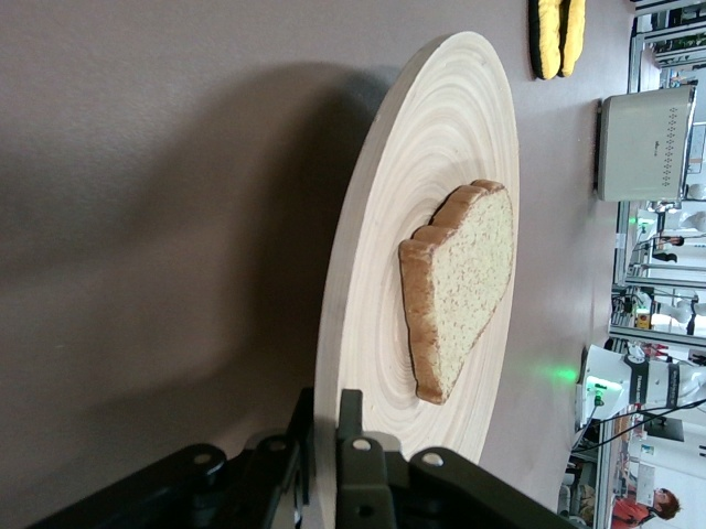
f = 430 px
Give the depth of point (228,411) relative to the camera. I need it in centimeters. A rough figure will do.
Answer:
approx. 18 cm
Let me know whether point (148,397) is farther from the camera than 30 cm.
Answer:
no
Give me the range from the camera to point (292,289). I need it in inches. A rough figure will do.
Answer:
approx. 8 in
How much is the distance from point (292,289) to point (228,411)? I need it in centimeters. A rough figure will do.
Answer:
approx. 6 cm
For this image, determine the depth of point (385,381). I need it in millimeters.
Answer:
approx. 231 mm
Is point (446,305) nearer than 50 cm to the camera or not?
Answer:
yes
